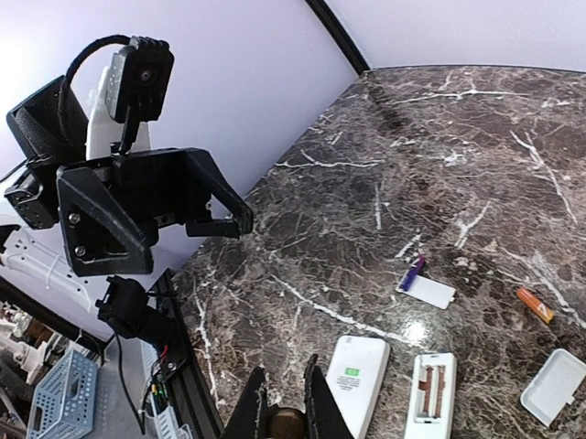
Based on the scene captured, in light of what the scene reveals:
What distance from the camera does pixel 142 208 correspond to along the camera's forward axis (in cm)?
20.5

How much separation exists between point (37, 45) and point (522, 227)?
2.757 feet

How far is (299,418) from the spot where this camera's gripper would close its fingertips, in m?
0.029

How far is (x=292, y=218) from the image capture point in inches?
20.62

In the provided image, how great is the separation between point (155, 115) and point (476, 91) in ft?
1.593

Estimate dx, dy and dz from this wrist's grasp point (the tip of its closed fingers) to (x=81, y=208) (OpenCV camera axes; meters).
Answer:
(-0.106, -0.058, 0.047)

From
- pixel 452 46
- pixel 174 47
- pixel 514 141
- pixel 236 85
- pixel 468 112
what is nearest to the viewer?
pixel 514 141

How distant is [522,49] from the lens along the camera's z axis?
1.220 feet

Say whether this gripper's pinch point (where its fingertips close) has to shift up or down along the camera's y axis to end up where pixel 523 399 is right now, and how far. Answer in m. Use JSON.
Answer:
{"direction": "down", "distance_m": 0.086}

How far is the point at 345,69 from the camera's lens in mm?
764

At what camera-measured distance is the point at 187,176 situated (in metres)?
0.207

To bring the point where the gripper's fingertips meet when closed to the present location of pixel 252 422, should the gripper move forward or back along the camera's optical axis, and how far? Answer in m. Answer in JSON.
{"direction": "back", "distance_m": 0.032}

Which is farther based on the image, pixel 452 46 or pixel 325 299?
pixel 452 46

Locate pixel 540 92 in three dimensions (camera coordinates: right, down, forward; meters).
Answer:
(0.375, -0.186, 0.326)

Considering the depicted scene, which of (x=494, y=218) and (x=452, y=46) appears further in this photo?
(x=452, y=46)

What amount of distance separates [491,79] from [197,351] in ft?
2.176

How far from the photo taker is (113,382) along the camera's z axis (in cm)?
55.1

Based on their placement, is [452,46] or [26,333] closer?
[452,46]

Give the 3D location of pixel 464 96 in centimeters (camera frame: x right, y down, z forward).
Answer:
(29.8, -20.5, 43.3)

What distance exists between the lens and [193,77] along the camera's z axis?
0.603 m

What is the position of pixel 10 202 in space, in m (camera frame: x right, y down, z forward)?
(-0.281, -0.018, 0.236)

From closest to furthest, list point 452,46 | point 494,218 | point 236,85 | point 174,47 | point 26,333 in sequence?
point 494,218 → point 452,46 → point 174,47 → point 236,85 → point 26,333

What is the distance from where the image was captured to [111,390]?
0.535 meters

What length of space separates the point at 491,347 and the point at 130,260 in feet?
0.921

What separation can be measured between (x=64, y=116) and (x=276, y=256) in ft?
1.185

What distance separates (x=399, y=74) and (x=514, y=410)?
0.644 m

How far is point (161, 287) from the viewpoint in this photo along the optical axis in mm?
669
